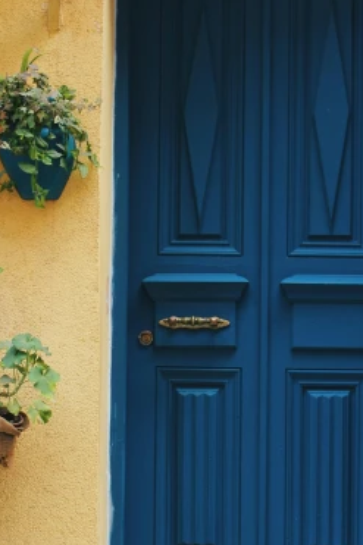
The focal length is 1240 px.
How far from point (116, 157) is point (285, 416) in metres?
1.13

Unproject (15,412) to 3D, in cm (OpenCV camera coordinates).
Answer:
(-54, 45, 399)

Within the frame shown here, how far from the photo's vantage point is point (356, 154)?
4649mm

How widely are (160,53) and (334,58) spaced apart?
640mm

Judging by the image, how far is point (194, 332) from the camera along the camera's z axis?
460 cm

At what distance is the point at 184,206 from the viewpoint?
4649 mm

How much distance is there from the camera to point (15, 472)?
414 cm

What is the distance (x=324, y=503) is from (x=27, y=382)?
1203 millimetres

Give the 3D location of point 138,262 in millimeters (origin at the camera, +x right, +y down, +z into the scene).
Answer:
(-159, -38, 4624)

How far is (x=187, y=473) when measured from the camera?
4563mm

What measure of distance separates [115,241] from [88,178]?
387 mm

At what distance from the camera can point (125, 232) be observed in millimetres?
4580

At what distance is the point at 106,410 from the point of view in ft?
14.3

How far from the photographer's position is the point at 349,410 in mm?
4587

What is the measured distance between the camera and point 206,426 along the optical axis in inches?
180

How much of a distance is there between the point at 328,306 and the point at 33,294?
3.66ft

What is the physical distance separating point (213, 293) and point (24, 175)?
878 millimetres

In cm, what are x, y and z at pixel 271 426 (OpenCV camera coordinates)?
(33, 57, 457)
